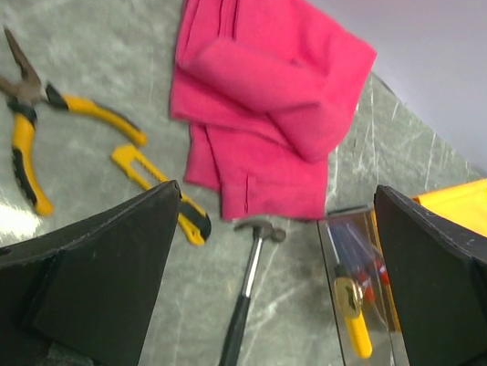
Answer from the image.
### Seen from the wrist camera, if the arm fetches the yellow handle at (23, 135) and brings it back to the gripper's starting point, is the trip out a move to the left? Format: JSON
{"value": "yes"}

### Suppose the image is cut down the middle and the two halves trade places. Would the yellow handle then sit in the left-hand half? Format: JSON
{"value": "no"}

